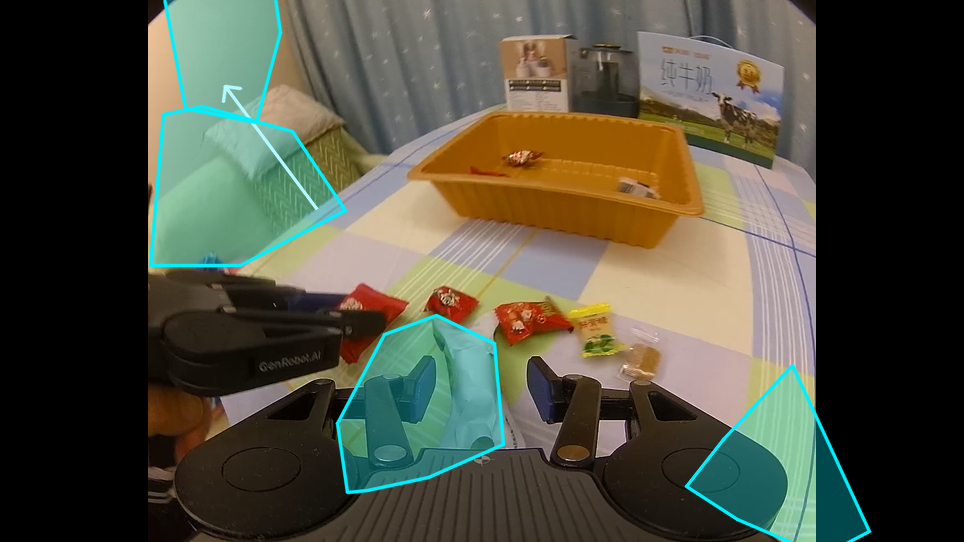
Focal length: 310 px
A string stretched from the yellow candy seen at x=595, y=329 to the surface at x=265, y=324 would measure 0.190 m.
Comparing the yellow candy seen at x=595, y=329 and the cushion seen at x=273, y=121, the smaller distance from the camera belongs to the yellow candy.
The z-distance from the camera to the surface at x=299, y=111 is 0.883 m.
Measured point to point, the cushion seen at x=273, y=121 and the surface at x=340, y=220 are 0.873 m apart.
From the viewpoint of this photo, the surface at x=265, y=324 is 0.116 m away.
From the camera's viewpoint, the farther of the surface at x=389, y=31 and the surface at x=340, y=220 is the surface at x=389, y=31.
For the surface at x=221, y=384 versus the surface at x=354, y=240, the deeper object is the surface at x=354, y=240.
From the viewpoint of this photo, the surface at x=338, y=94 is 1.085 m away.
